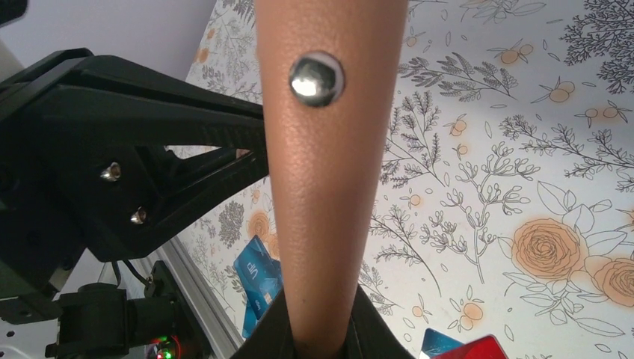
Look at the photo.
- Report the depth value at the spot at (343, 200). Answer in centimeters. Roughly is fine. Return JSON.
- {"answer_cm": 5}
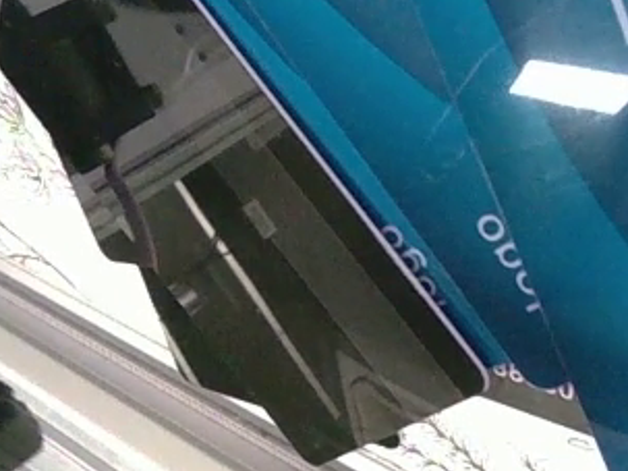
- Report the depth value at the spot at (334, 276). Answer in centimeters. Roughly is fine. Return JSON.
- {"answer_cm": 11}
